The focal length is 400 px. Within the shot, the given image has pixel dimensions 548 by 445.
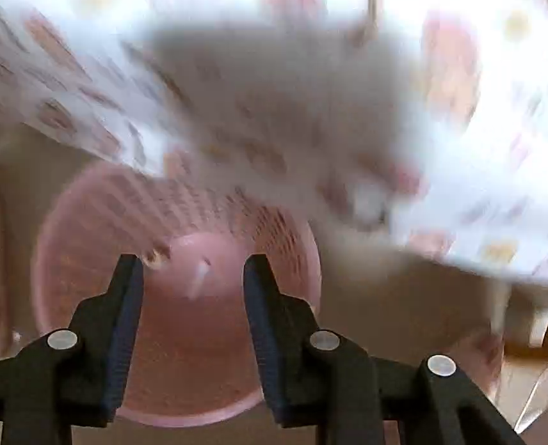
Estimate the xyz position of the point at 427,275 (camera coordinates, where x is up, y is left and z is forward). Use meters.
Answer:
(-0.078, -0.215, 0.515)

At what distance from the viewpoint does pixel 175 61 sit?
0.124 meters

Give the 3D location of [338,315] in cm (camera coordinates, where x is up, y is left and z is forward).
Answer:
(-12.1, -8.6, 50.0)

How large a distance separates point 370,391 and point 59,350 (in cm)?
6.2

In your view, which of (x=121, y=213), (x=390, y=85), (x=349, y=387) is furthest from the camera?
(x=121, y=213)

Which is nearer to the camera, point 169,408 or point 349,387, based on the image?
point 349,387

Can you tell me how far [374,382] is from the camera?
0.072 m

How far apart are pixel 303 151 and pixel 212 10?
6.0cm

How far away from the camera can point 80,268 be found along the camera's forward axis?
35.7 cm

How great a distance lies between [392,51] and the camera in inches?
4.61

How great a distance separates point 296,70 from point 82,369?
0.336ft

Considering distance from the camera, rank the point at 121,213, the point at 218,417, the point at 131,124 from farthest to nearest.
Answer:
the point at 121,213
the point at 218,417
the point at 131,124

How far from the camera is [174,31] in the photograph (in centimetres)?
12.0

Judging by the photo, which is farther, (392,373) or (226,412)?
(226,412)

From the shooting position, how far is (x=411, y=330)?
0.499 m

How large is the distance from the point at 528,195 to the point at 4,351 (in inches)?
25.42

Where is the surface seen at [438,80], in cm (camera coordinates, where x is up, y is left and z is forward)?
(4.3, -5.6, 11.5)

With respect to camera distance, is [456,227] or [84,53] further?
[456,227]

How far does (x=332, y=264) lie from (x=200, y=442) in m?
0.299

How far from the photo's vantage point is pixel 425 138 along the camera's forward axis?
0.381 ft

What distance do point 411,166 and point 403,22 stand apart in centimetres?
5.0

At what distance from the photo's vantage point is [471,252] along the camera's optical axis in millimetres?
177

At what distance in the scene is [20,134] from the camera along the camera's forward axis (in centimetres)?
55.5
